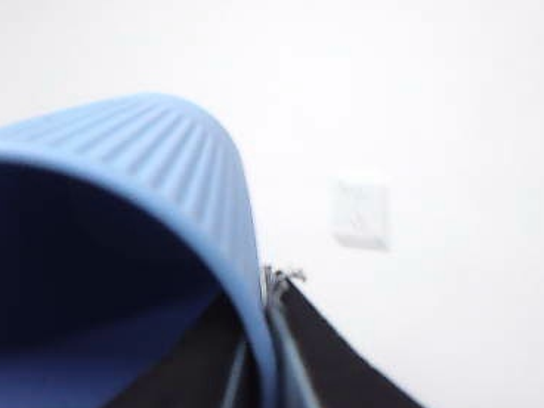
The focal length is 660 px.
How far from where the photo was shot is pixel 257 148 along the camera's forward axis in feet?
3.274

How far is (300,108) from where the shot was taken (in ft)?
3.105

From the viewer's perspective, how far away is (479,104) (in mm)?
812

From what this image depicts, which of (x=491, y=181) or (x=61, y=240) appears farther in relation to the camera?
(x=491, y=181)

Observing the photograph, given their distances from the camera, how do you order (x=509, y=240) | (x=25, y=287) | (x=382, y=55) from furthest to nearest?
(x=382, y=55) → (x=509, y=240) → (x=25, y=287)

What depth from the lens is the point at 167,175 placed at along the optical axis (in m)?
0.108

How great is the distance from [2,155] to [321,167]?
2.821 ft

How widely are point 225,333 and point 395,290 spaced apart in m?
0.828

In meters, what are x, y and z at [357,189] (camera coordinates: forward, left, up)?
(0.923, -0.118, 0.020)

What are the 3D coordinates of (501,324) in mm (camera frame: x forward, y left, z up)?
(824, -279, -146)

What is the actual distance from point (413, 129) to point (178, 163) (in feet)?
2.547

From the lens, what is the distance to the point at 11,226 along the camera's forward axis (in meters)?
0.172

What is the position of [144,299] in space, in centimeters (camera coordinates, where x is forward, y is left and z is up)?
(19.1, 3.6, -2.7)

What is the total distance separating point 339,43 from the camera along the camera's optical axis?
0.899m

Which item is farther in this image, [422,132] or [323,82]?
[323,82]

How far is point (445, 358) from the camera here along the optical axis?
87.4cm

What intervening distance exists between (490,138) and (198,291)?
68.6cm

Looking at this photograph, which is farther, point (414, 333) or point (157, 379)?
point (414, 333)

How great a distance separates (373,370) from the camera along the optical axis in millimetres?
95

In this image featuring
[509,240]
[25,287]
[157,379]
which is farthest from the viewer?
[509,240]

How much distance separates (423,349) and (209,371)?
2.764 feet

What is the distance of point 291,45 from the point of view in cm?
93.1

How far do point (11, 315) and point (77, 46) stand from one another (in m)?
0.998
